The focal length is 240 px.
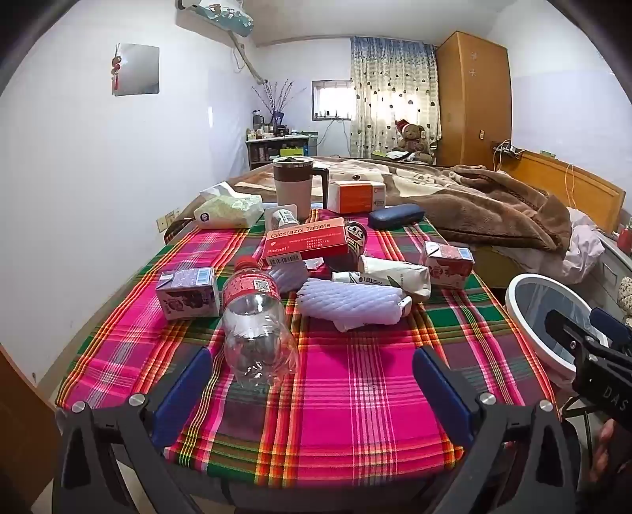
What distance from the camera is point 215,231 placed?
48.6 centimetres

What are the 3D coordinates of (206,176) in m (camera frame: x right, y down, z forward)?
(-0.885, -0.834, 1.741)

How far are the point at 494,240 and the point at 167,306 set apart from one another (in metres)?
0.896

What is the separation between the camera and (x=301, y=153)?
2.299 m

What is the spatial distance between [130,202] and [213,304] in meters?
1.306

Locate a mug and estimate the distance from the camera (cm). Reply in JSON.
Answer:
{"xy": [294, 186], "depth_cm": 47.2}

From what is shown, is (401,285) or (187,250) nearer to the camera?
(401,285)

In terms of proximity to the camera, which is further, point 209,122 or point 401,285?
point 209,122

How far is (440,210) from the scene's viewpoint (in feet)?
2.317

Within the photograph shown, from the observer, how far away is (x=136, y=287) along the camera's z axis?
321 millimetres

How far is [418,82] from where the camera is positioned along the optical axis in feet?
6.111

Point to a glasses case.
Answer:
(395, 216)

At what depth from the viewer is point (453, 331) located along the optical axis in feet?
0.774

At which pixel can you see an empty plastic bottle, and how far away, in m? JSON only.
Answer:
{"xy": [256, 316], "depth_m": 0.193}

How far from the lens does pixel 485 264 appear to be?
69.5cm

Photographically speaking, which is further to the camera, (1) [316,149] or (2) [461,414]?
(1) [316,149]

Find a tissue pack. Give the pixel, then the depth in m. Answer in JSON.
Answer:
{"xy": [229, 211], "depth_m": 0.468}

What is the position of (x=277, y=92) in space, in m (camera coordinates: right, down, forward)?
(-0.434, -2.189, 2.235)

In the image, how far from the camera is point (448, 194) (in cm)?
79.2

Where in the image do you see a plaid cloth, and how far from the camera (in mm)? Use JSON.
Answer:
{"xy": [356, 380], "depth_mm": 198}

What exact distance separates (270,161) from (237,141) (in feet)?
1.487

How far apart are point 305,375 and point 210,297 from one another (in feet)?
0.444
